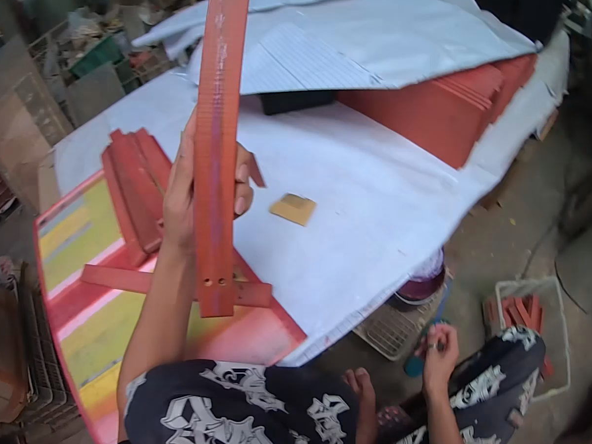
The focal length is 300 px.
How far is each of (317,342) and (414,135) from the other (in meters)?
0.433

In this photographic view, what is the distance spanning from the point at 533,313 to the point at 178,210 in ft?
4.160

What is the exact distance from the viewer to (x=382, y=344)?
87.0 centimetres

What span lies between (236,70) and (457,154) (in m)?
0.454

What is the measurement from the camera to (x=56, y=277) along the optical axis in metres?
0.470

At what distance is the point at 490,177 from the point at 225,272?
1.772ft

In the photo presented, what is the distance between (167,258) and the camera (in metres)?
0.282

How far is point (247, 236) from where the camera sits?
497 millimetres

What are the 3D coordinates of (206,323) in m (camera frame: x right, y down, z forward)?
(-0.132, 0.151, 0.418)

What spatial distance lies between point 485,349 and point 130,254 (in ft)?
2.401

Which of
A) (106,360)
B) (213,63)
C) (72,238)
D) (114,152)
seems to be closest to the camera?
(213,63)

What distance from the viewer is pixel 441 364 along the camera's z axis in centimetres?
43.4

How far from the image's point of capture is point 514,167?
1355mm

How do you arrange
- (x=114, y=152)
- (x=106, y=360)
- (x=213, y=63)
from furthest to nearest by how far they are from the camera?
(x=114, y=152)
(x=106, y=360)
(x=213, y=63)

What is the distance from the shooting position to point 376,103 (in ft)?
1.916

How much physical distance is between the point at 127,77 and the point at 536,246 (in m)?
2.640

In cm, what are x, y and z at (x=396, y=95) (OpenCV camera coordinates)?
(19.5, -24.3, 52.5)

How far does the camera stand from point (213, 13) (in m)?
0.206

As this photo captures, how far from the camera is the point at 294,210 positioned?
519mm

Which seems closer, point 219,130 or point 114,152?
point 219,130

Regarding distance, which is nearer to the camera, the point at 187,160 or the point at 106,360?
the point at 187,160

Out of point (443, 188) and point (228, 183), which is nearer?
point (228, 183)

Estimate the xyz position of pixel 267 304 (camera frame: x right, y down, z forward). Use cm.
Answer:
(-4.1, 11.9, 42.4)
